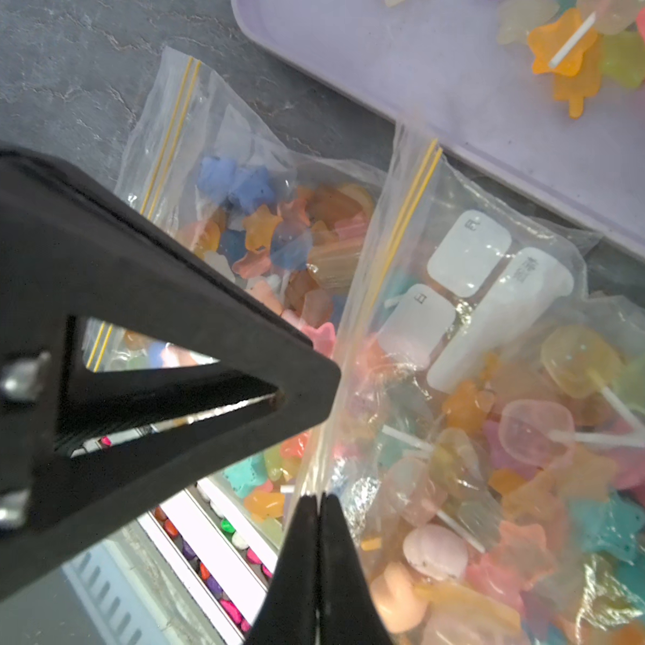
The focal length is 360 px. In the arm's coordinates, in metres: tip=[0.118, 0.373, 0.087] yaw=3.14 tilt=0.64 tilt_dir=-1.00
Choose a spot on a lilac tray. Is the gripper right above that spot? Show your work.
Lilac tray: pixel (416, 59)
Going straight down, the gripper lands at: (358, 466)
Gap right in the image ≈ 0.021 m
Gap up in the image ≈ 0.163 m
Image right, in the arm's axes = (cos(yaw), sin(yaw)) = (cos(3.14), sin(3.14)) = (-1.000, 0.002)
Image up, in the arm's axes = (-sin(yaw), cos(yaw)) = (-0.002, -1.000)
Move = gap right × image right + gap up × image up = 0.021 × (-1.000, 0.002) + 0.163 × (-0.002, -1.000) = (-0.021, -0.163) m
Target = tip + move = (0.118, 0.373) + (-0.021, -0.163) = (0.097, 0.210) m
Length of the move = √((-0.021)² + (-0.163)²) = 0.164 m
Lined up (within 0.02 m)? 0.164 ≥ 0.02, so no
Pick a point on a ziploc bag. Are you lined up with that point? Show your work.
Ziploc bag: pixel (577, 485)
Going straight down, the gripper lands at: (358, 466)
Gap right in the image ≈ 0.071 m
Gap up in the image ≈ 0.001 m
Image right, in the arm's axes = (cos(yaw), sin(yaw)) = (cos(3.14), sin(3.14)) = (-1.000, 0.002)
Image up, in the arm's axes = (-sin(yaw), cos(yaw)) = (-0.002, -1.000)
Move = gap right × image right + gap up × image up = 0.071 × (-1.000, 0.002) + 0.001 × (-0.002, -1.000) = (-0.071, -0.001) m
Target = tip + move = (0.118, 0.373) + (-0.071, -0.001) = (0.047, 0.372) m
Length of the move = √((-0.071)² + (-0.001)²) = 0.071 m
Lined up (within 0.02 m)? 0.071 ≥ 0.02, so no
